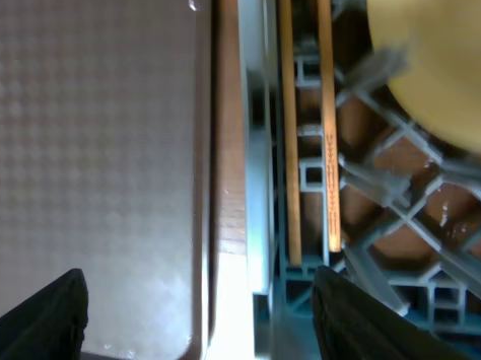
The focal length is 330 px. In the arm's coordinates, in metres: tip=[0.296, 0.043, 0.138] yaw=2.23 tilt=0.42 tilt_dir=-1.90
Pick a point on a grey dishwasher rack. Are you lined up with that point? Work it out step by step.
Grey dishwasher rack: pixel (262, 199)
Spot straight below the gripper: (241, 211)
Gap right in the picture ≈ 0.017 m
Gap up in the picture ≈ 0.024 m
Picture right, in the arm's axes = (cos(yaw), sin(yaw)) = (cos(2.23), sin(2.23)) = (-0.612, 0.790)
Picture up, in the arm's axes = (-sin(yaw), cos(yaw)) = (-0.790, -0.612)
Move = gap right × picture right + gap up × picture up = 0.017 × (-0.612, 0.790) + 0.024 × (-0.790, -0.612) = (-0.029, -0.001) m
Target = tip + move = (0.296, 0.043) + (-0.029, -0.001) = (0.267, 0.042) m
Length of the move = √((-0.029)² + (-0.001)²) = 0.029 m
Lined up (within 0.02 m)? 0.029 ≥ 0.02, so no
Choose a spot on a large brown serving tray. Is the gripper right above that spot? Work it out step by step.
Large brown serving tray: pixel (45, 147)
Spot straight below the gripper: (241, 211)
Gap right in the picture ≈ -0.157 m
Gap up in the picture ≈ 0.043 m
Picture right, in the arm's axes = (cos(yaw), sin(yaw)) = (cos(2.23), sin(2.23)) = (-0.612, 0.790)
Picture up, in the arm's axes = (-sin(yaw), cos(yaw)) = (-0.790, -0.612)
Move = gap right × picture right + gap up × picture up = -0.157 × (-0.612, 0.790) + 0.043 × (-0.790, -0.612) = (0.062, -0.150) m
Target = tip + move = (0.296, 0.043) + (0.062, -0.150) = (0.358, -0.107) m
Length of the move = √(0.062² + (-0.150)²) = 0.162 m
Lined up (within 0.02 m)? 0.162 ≥ 0.02, so no
